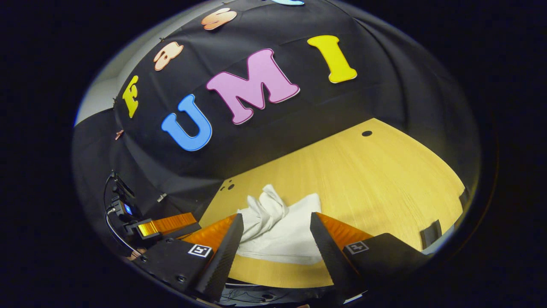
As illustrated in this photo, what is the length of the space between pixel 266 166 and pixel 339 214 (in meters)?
0.58

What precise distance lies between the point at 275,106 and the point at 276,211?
0.50 meters

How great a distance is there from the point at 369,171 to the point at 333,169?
6.05 inches

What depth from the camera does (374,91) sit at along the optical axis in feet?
1.70

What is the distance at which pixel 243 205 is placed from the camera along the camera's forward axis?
0.60 meters

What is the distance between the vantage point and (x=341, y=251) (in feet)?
0.23

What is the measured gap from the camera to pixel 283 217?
1.217 ft

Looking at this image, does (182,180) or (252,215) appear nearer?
(252,215)

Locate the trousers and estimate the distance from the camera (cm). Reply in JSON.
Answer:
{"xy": [282, 233], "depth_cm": 32.2}

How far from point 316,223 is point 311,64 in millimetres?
657

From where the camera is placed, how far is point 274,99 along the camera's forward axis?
57.5 cm

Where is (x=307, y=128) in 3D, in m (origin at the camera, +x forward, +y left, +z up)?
(0.688, -0.171, 0.170)

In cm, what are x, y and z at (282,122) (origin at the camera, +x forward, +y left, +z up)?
(65.8, -4.0, 19.7)

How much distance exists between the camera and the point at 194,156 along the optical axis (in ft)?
2.40

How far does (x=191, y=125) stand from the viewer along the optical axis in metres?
0.62

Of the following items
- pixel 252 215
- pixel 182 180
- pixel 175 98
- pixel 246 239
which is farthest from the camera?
pixel 182 180

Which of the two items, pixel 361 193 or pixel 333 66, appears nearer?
pixel 361 193

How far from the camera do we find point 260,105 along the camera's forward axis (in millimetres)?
594
